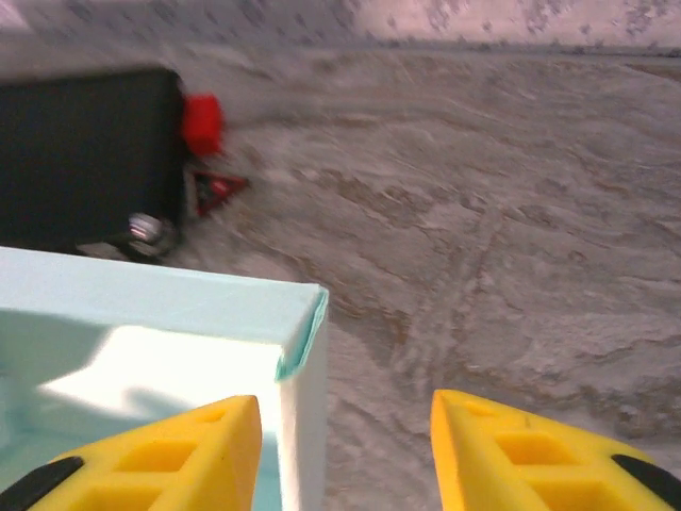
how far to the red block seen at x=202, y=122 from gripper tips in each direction Left 145 mm, up 13 mm, forward 380 mm
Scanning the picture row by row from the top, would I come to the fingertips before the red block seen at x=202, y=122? No
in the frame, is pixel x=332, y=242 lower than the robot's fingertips No
